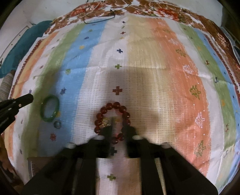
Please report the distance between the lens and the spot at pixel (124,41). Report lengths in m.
Roughly 0.243 metres.
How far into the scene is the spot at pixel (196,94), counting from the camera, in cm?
The depth is 16.5 centimetres.
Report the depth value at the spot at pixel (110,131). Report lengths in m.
About 0.090 metres from the camera.
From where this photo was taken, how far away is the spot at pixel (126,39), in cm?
Depth: 24.7 centimetres.
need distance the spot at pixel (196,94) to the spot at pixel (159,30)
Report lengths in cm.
Around 29.1 centimetres.
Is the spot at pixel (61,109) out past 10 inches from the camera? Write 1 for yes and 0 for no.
0
